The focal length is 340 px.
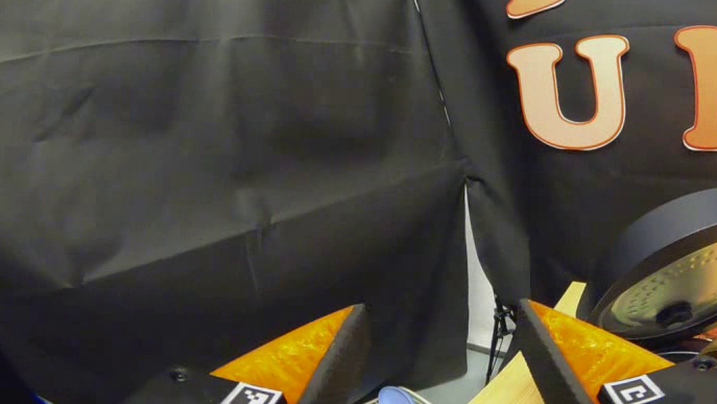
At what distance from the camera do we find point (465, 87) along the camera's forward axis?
94.0 centimetres

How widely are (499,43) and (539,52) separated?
0.481 feet

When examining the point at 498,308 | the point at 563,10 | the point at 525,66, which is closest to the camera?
the point at 563,10

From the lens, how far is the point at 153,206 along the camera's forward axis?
0.465 meters

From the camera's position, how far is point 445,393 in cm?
147.8

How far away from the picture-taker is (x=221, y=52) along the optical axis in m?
0.530

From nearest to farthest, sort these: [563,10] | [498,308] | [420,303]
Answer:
[563,10], [420,303], [498,308]

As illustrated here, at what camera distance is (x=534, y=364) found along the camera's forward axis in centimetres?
10.7

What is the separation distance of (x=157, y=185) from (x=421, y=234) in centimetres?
69.9

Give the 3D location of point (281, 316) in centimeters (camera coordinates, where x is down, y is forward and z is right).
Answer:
(26.4, 63.3, -16.5)

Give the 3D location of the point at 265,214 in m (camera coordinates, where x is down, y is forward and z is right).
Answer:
(0.029, 0.601, -0.173)

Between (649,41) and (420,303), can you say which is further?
(420,303)

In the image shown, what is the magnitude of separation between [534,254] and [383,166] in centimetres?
65.7

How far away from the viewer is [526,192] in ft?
3.134

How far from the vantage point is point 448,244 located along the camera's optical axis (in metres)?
1.061

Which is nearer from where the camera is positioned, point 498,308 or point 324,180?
point 324,180

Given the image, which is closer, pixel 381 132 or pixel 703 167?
pixel 703 167

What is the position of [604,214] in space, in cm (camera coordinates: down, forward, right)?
(5.5, 68.5, 62.2)

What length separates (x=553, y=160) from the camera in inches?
30.93

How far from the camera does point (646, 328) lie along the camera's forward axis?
0.826 ft

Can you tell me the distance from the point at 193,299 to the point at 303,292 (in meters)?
0.234

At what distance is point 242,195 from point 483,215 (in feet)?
2.681

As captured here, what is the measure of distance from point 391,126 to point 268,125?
357mm
